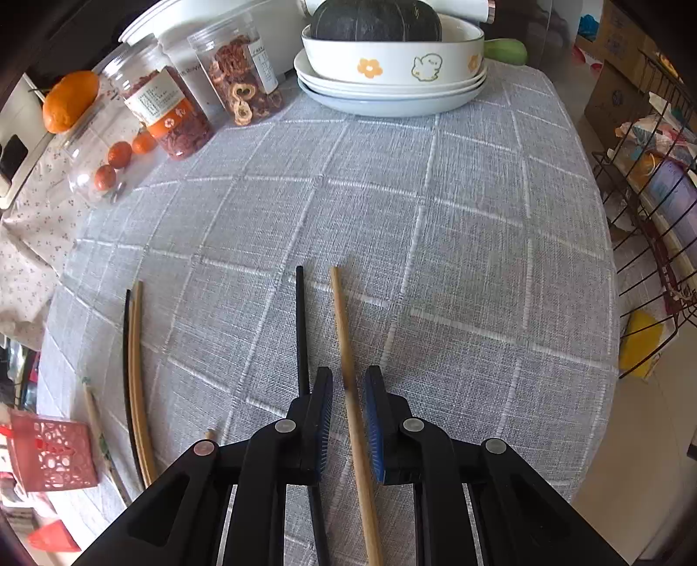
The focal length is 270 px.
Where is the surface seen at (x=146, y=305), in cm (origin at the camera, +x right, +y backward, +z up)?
(-15.6, -16.2, 0.1)

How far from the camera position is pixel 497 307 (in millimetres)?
127

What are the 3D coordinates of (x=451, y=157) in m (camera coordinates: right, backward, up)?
(0.071, -0.157, 0.104)

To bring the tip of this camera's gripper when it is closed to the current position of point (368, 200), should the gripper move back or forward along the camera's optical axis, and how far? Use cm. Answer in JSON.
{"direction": "forward", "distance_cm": 2.6}

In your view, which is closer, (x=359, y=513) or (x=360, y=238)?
(x=359, y=513)

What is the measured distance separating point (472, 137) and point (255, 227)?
174mm

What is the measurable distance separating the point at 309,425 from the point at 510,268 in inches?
5.12

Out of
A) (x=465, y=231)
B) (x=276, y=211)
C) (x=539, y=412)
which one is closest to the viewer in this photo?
(x=539, y=412)

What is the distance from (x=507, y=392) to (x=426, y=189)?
0.127 meters

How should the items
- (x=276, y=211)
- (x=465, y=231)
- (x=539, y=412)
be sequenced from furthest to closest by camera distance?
1. (x=276, y=211)
2. (x=465, y=231)
3. (x=539, y=412)

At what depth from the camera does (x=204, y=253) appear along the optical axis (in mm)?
164

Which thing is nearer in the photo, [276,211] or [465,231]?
[465,231]

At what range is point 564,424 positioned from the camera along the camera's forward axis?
10.2cm

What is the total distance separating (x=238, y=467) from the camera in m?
0.061

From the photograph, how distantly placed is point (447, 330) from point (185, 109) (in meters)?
0.284

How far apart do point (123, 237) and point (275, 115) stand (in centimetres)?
19.3

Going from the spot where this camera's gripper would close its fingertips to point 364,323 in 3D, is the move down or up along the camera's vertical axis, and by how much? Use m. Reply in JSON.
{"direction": "up", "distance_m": 0.028}

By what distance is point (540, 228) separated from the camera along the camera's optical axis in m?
0.134

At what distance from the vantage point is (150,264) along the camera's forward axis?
173 mm

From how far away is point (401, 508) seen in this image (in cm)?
10.6

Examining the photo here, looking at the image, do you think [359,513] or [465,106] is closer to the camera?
[359,513]

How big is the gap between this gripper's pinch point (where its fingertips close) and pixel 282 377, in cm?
3.7

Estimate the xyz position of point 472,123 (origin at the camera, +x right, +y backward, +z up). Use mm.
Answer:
(100, -165, 150)

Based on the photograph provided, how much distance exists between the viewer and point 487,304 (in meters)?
0.128

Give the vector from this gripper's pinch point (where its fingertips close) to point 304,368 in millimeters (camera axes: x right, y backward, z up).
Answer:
(-24, -2, 5)

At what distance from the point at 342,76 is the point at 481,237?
5.88 inches

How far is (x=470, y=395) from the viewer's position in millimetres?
118
